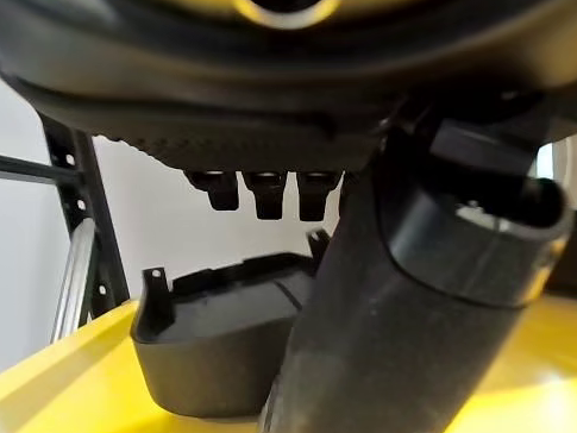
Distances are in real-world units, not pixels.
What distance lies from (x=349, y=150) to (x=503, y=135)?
0.025 meters

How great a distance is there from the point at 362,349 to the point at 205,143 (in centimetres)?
4.8

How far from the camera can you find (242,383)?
6.18 inches

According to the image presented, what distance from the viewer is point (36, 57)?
0.169 feet

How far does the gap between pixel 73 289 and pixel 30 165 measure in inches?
6.66

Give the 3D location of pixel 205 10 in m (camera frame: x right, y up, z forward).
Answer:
(-0.010, 0.024, 0.044)

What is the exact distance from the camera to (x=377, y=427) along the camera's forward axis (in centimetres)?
7.1

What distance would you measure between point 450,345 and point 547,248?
0.022m

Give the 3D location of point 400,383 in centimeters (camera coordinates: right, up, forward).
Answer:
(2.1, -3.1, 6.5)

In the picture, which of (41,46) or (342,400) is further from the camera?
(342,400)

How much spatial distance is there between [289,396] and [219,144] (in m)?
0.059

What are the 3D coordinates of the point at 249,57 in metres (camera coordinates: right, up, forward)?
(-0.005, 0.020, 0.047)

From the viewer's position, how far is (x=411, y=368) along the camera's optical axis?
0.204ft

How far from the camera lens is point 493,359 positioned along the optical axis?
2.47 inches

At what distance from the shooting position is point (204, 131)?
6.3cm

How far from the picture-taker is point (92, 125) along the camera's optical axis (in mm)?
63

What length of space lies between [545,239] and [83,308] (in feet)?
1.817

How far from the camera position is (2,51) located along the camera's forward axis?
0.052 m

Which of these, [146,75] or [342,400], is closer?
[146,75]

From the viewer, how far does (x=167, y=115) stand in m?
0.059
